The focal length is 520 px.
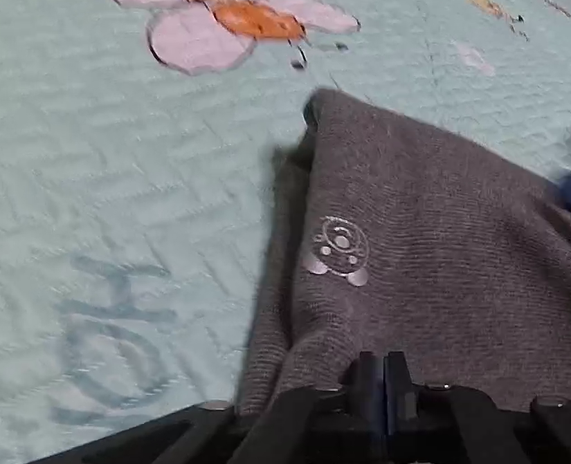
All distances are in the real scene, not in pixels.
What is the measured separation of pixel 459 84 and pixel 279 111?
0.630ft

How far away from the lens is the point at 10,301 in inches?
5.65

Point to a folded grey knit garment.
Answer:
[452, 242]

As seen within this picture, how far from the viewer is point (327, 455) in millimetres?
92

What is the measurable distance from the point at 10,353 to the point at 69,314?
24mm

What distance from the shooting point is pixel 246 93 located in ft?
0.853

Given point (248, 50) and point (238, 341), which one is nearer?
point (238, 341)

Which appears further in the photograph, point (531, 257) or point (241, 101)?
point (241, 101)

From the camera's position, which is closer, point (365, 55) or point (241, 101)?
point (241, 101)

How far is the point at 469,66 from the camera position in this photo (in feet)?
1.366

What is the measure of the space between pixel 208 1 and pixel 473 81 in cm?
22.5

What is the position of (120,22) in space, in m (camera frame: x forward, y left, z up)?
(0.261, 0.095, 0.115)

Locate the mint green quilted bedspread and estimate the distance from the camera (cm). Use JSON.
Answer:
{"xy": [37, 117], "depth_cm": 19.5}

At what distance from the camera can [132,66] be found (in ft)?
0.789

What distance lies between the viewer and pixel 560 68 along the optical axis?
0.567 metres

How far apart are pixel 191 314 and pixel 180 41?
6.64 inches

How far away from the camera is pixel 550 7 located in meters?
0.814

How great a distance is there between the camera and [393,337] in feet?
0.504

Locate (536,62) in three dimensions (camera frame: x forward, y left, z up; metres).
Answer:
(0.526, -0.284, 0.201)
